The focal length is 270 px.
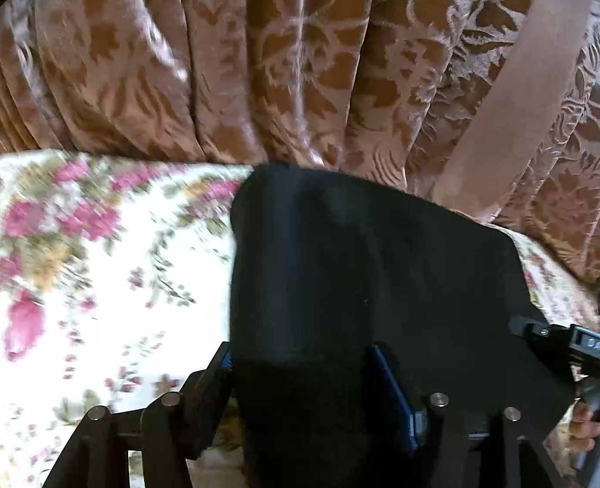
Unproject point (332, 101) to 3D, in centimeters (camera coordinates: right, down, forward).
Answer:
(3.5, -15.9, 26.6)

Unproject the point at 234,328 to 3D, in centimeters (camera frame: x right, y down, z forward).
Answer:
(-2.7, 3.4, 10.3)

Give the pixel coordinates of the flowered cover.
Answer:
(70, 275)

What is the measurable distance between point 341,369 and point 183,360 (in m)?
0.097

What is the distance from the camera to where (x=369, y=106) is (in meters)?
0.275

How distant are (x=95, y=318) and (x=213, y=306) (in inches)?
3.47

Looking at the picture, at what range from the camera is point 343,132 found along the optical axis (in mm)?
308

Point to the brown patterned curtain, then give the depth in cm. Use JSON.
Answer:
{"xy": [223, 57], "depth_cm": 20.9}

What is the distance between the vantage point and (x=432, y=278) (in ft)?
0.507

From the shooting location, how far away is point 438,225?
0.586ft

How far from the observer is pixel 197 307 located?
6.52 inches

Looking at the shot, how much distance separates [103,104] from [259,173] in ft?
0.774

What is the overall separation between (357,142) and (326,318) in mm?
276

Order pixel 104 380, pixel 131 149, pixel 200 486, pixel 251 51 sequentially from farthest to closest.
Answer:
pixel 131 149, pixel 251 51, pixel 104 380, pixel 200 486

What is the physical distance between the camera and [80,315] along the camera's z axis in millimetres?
136

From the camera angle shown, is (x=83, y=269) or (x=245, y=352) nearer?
(x=245, y=352)

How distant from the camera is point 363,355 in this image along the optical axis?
0.104m

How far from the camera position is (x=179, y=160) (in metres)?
0.303

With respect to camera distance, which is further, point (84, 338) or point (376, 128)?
point (376, 128)
